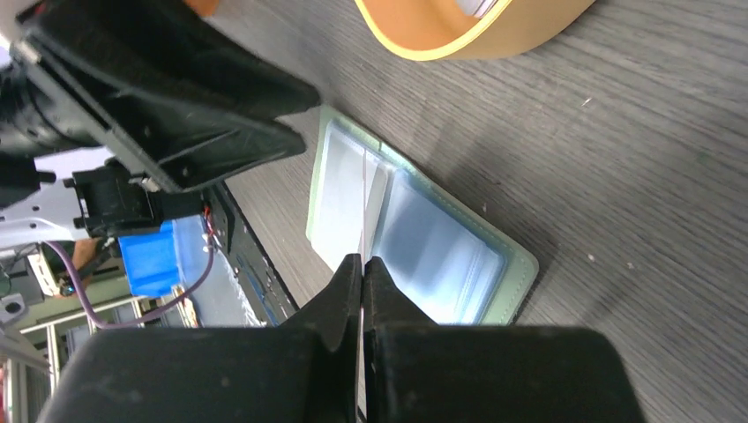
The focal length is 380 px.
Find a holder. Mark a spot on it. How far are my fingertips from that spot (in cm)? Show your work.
Where the fingertips would meet: at (361, 262), depth ≈ 14.9 cm
Holder: at (494, 35), depth ≈ 9.9 cm
Ahead = object depth − fingertip depth = 9.9 − 14.9 = -5.0 cm
Right of the fingertips ≈ 3.6 cm
Down from the fingertips ≈ -6.5 cm
Distance = √(ahead² + right² + down²) = √((-5.0)² + 3.6² + (-6.5)²) = 9.0 cm
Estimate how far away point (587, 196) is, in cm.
12.4
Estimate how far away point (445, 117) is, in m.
0.165
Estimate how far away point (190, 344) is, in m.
0.033
